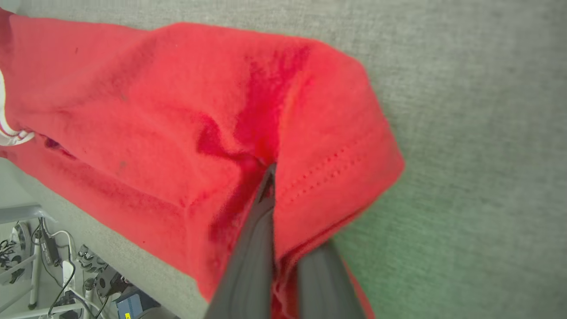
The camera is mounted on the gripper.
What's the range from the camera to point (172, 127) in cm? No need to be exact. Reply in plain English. The depth is 13 cm.
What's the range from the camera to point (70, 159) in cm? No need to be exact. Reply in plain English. The depth is 18 cm.
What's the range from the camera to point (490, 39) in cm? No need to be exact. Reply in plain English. The depth is 8 cm.
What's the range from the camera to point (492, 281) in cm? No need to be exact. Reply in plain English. The depth is 8 cm.
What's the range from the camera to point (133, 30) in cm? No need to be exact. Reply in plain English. The depth is 14 cm.
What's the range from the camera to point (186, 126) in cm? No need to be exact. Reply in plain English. The depth is 12 cm.
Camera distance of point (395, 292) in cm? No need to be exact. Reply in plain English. Maybe 10 cm.
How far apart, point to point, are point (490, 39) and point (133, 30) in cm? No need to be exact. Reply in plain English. The distance is about 20 cm.
